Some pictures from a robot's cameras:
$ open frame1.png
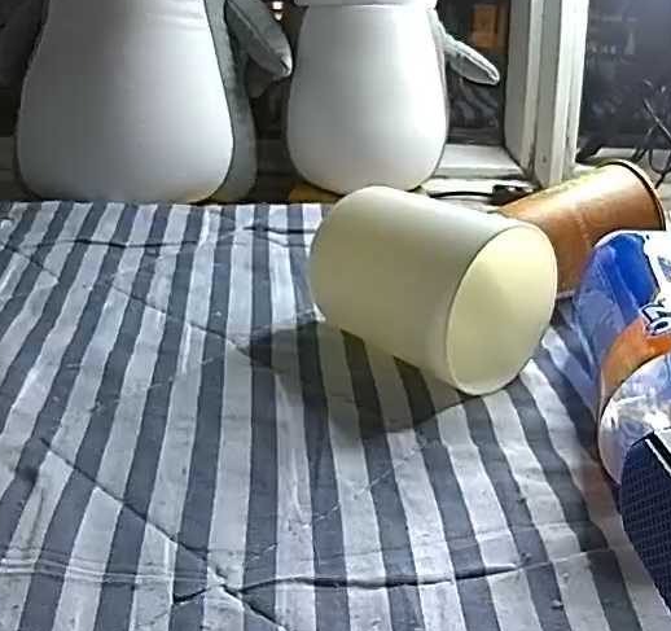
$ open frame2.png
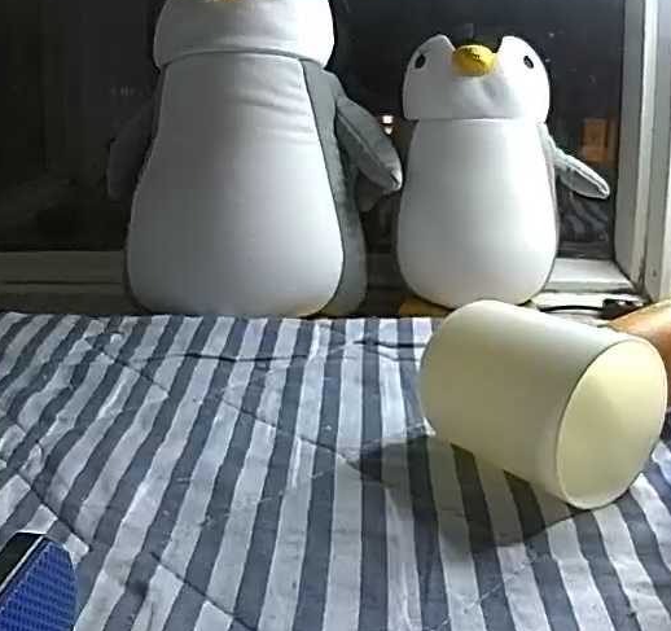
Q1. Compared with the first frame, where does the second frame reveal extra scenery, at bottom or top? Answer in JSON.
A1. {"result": "top"}

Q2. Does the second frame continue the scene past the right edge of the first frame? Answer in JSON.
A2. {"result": "no"}

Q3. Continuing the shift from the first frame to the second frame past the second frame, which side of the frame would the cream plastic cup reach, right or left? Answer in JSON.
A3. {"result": "right"}

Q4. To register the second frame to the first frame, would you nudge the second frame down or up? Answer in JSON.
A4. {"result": "up"}

